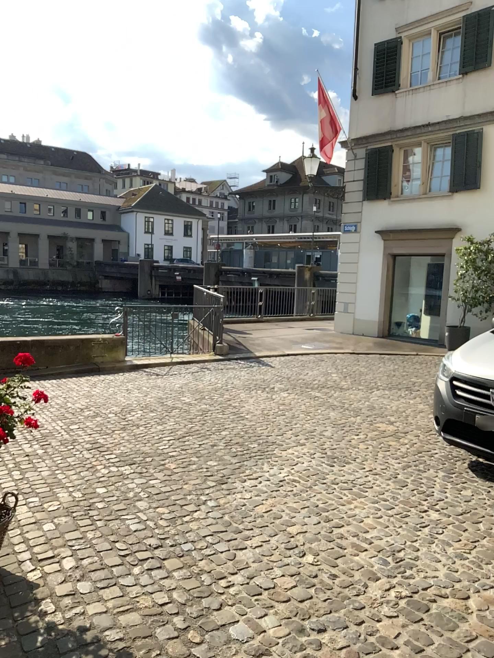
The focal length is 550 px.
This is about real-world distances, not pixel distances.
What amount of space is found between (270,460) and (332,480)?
622 millimetres

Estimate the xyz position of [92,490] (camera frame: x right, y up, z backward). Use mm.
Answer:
(-1093, -1154, -3867)

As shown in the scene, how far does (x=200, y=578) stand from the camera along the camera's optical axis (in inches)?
106

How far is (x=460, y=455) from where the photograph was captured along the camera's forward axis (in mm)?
4656

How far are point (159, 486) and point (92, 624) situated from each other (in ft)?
5.33

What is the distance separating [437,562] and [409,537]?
284mm

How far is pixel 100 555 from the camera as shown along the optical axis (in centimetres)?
292

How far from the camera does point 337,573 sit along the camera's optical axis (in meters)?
2.76

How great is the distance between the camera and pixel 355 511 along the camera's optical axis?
3.51m

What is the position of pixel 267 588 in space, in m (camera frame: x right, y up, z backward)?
(0.09, -1.25, -2.62)

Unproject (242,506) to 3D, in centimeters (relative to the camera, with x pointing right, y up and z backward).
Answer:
(-4, -117, -358)

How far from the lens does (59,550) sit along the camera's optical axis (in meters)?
2.97

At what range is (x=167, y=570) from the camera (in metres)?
2.76

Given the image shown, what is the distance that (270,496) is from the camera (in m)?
3.75

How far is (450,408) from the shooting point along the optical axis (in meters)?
4.57
